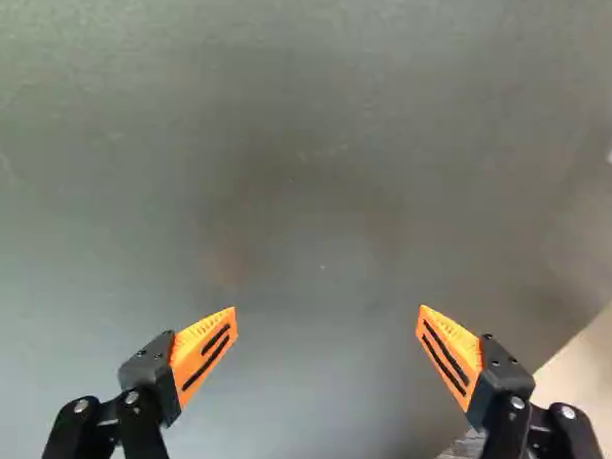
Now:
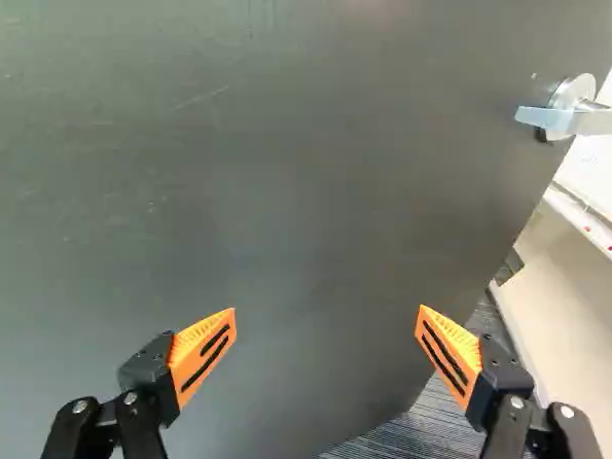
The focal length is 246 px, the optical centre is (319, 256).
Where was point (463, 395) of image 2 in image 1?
on the gripper
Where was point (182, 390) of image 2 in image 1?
on the gripper
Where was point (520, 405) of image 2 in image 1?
on the gripper
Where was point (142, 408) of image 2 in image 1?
on the gripper
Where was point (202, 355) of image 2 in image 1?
on the gripper
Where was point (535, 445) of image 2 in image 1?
on the gripper
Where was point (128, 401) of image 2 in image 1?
on the gripper
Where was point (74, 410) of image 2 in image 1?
on the gripper
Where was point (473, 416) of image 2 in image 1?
on the gripper
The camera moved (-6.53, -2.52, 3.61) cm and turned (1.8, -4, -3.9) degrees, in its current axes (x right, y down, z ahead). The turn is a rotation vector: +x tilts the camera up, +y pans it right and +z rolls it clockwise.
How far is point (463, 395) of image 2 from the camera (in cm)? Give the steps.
Match in image 1: it moves with the camera, so can't triangulate
Depth by eye ≈ 12.6 cm
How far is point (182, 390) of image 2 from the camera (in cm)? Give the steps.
Match in image 1: it moves with the camera, so can't triangulate
Depth by eye ≈ 12.5 cm
